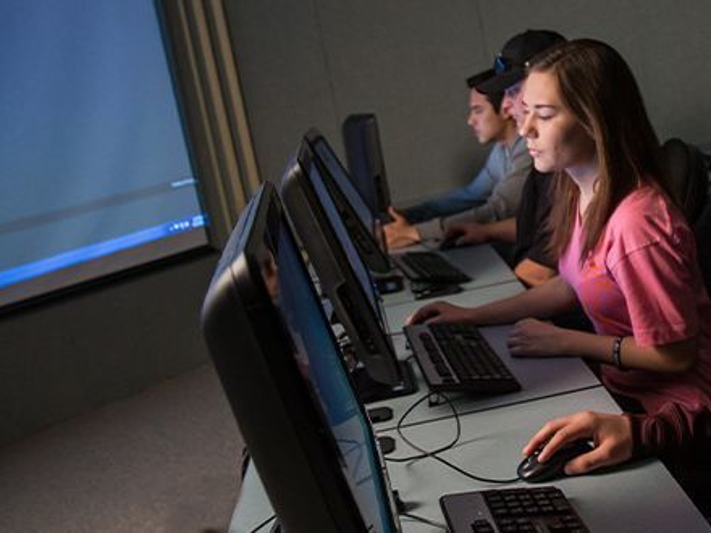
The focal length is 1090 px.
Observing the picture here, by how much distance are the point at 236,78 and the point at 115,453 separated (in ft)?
5.76

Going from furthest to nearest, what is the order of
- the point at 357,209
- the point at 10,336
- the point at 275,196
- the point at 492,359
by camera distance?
1. the point at 10,336
2. the point at 357,209
3. the point at 492,359
4. the point at 275,196

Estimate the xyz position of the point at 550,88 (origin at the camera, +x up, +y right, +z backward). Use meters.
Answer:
(0.34, 0.37, -2.09)

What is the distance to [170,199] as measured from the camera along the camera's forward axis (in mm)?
4448

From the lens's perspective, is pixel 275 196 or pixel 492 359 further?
pixel 492 359

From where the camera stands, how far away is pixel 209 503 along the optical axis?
316 cm

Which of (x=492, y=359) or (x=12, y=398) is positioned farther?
(x=12, y=398)

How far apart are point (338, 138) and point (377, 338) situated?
10.6 ft

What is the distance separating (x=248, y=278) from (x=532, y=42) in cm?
299

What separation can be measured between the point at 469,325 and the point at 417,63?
2.84m

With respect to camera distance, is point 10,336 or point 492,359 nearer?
point 492,359

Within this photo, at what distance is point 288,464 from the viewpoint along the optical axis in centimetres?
80

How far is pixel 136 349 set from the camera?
4.29 m

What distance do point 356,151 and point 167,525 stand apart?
145 centimetres

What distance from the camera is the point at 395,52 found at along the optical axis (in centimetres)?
491

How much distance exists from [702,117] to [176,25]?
101 inches

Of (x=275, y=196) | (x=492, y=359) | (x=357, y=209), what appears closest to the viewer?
(x=275, y=196)

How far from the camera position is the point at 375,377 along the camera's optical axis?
177 cm

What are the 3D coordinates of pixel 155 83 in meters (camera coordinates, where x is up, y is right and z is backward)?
(0.74, -0.80, -4.41)

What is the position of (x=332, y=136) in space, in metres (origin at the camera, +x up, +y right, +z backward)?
(0.58, -0.10, -4.89)

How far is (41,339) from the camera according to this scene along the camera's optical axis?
399 cm

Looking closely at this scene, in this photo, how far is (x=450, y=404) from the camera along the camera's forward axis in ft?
6.12

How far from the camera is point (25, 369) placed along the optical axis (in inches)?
156
